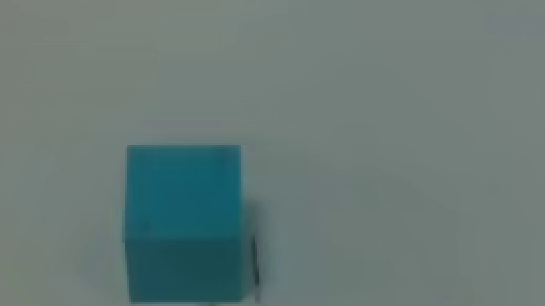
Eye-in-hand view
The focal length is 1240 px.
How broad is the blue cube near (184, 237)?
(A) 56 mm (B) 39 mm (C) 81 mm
(B)
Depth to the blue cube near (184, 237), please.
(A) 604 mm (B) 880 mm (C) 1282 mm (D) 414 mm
(D)
